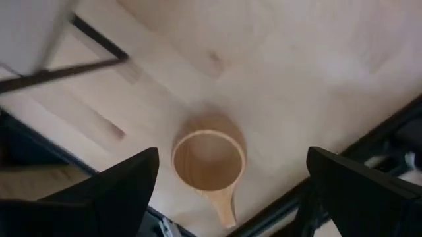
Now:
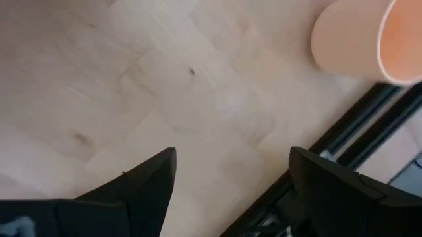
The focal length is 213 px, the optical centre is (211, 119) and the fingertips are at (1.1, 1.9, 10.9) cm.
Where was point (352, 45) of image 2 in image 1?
out of view
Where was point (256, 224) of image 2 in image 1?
[372, 150]
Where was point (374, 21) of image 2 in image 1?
out of view
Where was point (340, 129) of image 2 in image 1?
out of view
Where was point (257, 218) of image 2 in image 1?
[371, 146]
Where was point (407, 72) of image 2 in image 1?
out of view
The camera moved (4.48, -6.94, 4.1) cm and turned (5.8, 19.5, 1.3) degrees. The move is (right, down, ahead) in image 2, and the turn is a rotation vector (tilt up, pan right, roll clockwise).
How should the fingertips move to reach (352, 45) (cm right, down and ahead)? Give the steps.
Match in image 1: out of view, so can't triangulate
Depth by eye: about 18.5 cm
Right of the camera: about 12.4 cm
Down from the camera: about -6.5 cm
From the fingertips = (right, down, depth) - fingertips = (12.4, -6.5, 18.5) - (1.1, 1.9, 10.9) = (11.3, -8.4, 7.6) cm
Between the fingers? no
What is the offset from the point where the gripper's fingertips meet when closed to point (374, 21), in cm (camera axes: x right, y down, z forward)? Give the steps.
Match in image 1: out of view, so can't triangulate
Depth by eye: about 16.4 cm
Right of the camera: about 12.7 cm
Down from the camera: about -7.7 cm
From the fingertips = (right, down, depth) - fingertips = (12.7, -7.7, 16.4) - (1.1, 1.9, 10.9) = (11.6, -9.6, 5.5) cm
Between the fingers? no
